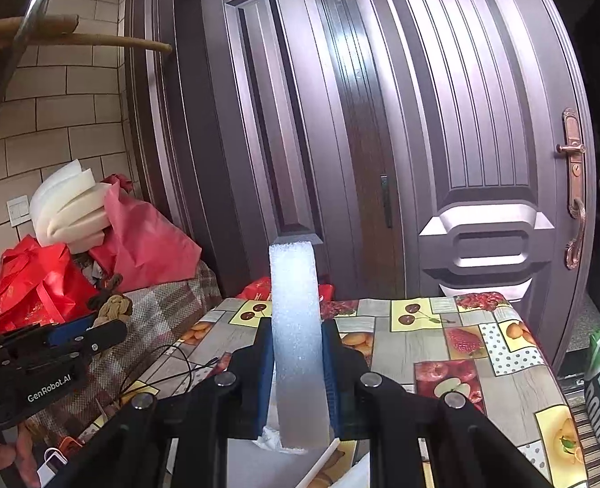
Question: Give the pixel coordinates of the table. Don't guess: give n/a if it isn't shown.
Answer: (459, 355)

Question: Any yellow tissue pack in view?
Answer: no

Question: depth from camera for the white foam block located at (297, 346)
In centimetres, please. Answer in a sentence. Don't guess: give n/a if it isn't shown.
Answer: The white foam block located at (297, 346) sits about 11.5 centimetres away.

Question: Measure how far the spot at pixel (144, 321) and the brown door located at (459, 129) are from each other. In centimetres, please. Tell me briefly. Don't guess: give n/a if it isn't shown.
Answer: Around 107.3 centimetres.

